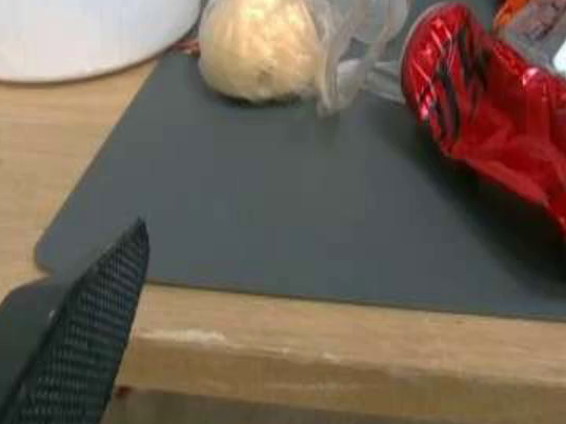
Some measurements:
Input: What is the distance between the camera and the point at <81, 109>? Round it.
Output: 35 centimetres
Input: Pick the nearer of the point at <334, 40> and the point at <294, 423>.
Output: The point at <334, 40>
Input: The point at <203, 165> — depth? Round it.
Output: 30 centimetres
